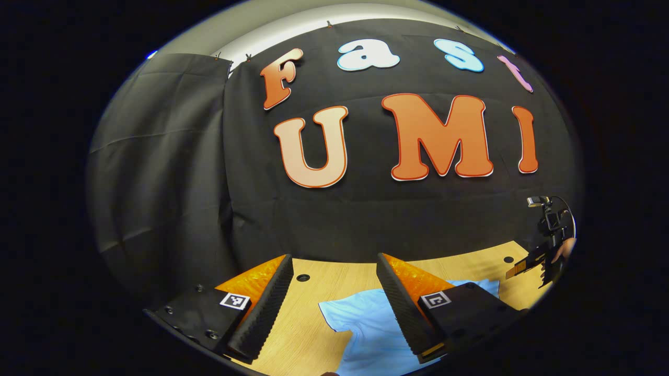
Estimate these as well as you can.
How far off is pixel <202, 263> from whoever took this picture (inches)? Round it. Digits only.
20

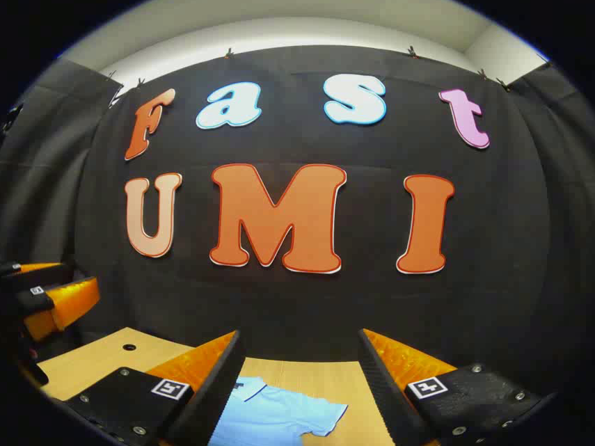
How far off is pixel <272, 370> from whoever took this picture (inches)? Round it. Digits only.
20

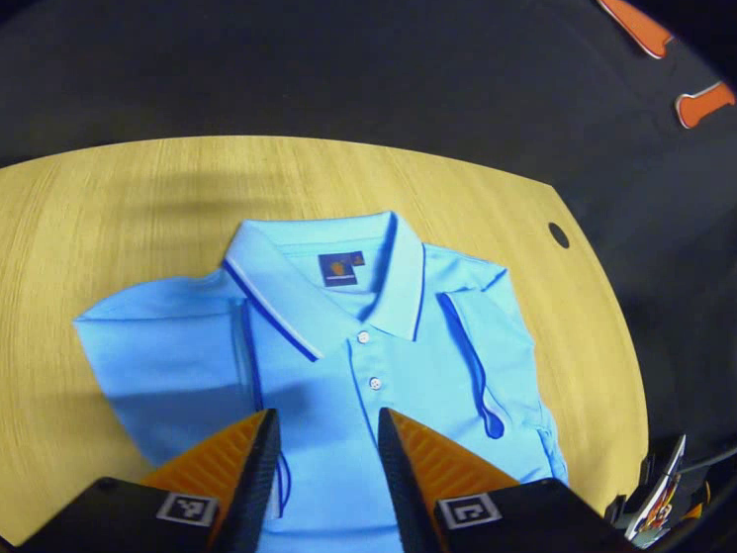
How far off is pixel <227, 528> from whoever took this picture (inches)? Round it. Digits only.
2

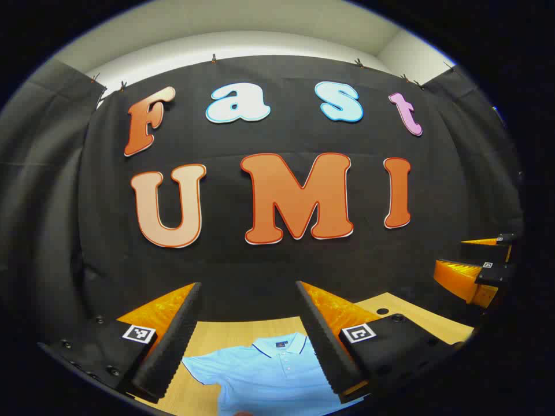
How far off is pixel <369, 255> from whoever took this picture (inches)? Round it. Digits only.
24

